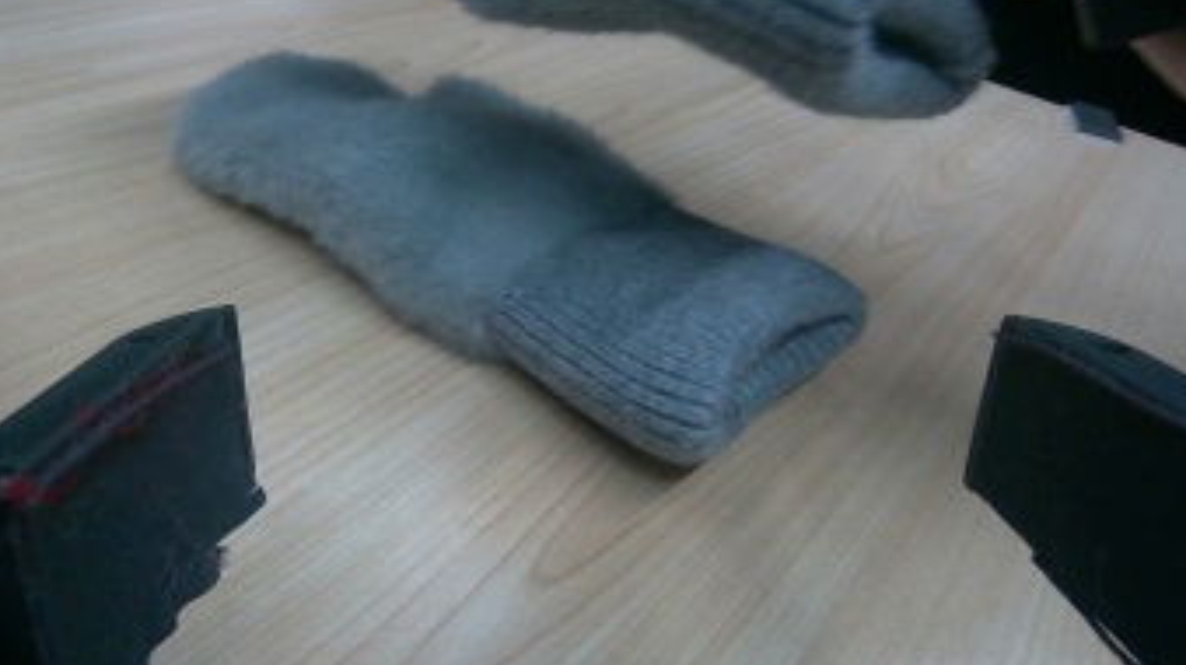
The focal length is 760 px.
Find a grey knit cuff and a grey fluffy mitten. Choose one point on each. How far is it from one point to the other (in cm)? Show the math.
Grey knit cuff: pixel (669, 323), depth ~ 17.0 cm
Grey fluffy mitten: pixel (495, 222), depth ~ 20.9 cm
Gap in the image plane ~ 5.0 cm
Depth gap = 20.9 - 17.0 = 3.9 cm
Total distance = sqrt(gap in the image plane**2 + depth gap**2) = sqrt(5.0**2 + 3.9**2) = 6.3 cm
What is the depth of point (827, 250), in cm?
26.7
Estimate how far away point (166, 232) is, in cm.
23.0
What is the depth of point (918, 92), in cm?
16.7
